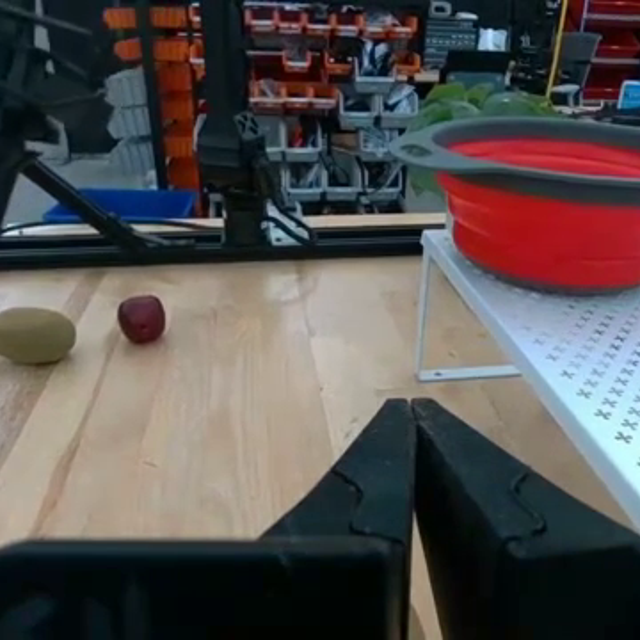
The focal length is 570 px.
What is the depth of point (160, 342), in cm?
56.5
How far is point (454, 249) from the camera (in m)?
0.412
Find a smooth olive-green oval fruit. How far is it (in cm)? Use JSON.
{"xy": [31, 331], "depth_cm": 50.1}
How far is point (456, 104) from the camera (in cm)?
61.2
